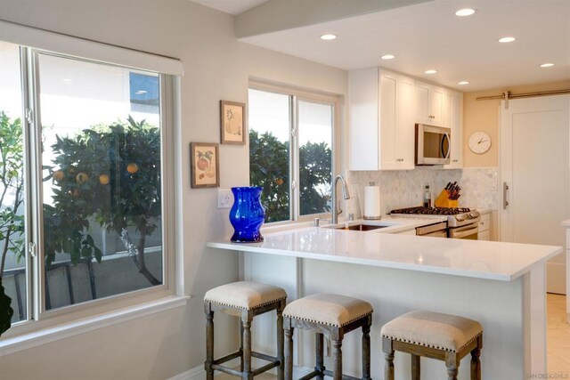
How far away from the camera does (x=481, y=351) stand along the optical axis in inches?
102

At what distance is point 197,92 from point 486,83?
3.49 metres

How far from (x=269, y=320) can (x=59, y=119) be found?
5.94 feet

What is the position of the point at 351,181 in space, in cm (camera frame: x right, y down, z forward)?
(62, -8, 478)

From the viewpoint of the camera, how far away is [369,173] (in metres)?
5.02

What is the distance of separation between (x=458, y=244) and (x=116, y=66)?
7.22 ft

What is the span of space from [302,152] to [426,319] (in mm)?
2227

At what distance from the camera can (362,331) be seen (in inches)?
116

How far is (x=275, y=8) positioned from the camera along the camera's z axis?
3312 millimetres

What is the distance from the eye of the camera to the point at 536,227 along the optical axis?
18.7ft

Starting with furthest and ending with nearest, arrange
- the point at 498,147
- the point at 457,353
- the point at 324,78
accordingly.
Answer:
the point at 498,147, the point at 324,78, the point at 457,353

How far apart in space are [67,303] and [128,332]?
1.27ft

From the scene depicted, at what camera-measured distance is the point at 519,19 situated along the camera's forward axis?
3.07 meters

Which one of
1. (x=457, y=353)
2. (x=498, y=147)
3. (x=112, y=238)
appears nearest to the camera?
(x=457, y=353)

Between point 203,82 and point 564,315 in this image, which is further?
point 564,315

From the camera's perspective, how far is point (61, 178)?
2.62 m

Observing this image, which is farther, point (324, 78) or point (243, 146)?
point (324, 78)

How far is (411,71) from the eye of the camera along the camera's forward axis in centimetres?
470

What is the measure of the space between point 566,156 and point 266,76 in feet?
11.9

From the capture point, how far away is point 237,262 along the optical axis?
3.56m

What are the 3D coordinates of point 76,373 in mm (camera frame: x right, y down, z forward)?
(-1066, 937, 2625)

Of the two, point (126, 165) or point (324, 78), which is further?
point (324, 78)

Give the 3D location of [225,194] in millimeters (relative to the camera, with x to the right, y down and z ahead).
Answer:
(-397, 30, 3447)
